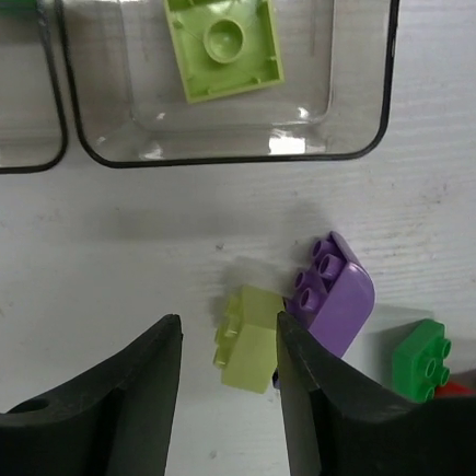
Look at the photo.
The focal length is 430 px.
**Question:** Should you shift left or right to be lined up with the purple lego at pixel (333, 301)?
**Answer:** right

**Question:** What's the camera depth reading for the purple lego at pixel (333, 301) (inches)? Round it.
**Answer:** 6 in

